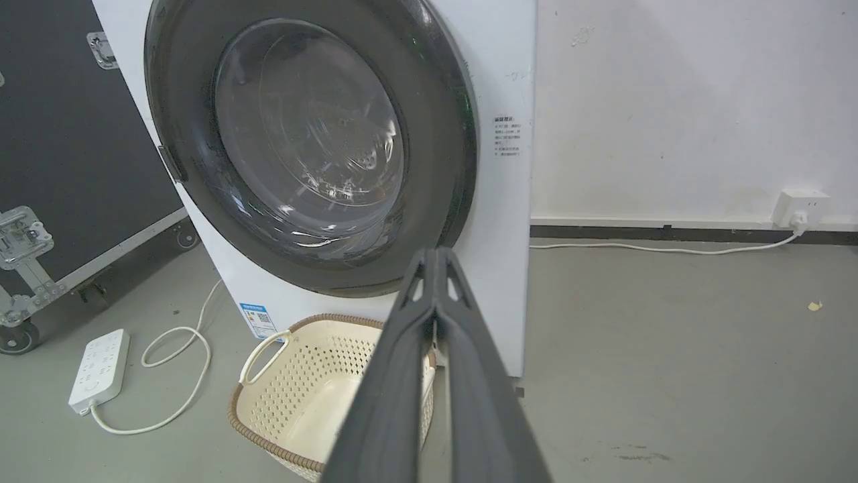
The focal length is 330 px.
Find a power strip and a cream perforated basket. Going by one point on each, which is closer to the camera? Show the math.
Power strip: at (96, 386), depth ≈ 71.0 cm
Cream perforated basket: at (290, 403), depth ≈ 61.1 cm
Compare the depths: 61.1 < 71.0
Answer: cream perforated basket
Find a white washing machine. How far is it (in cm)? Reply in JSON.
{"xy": [338, 109], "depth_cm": 46.0}
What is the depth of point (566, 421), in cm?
56.2
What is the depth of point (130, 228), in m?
1.046
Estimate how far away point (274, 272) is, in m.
0.574
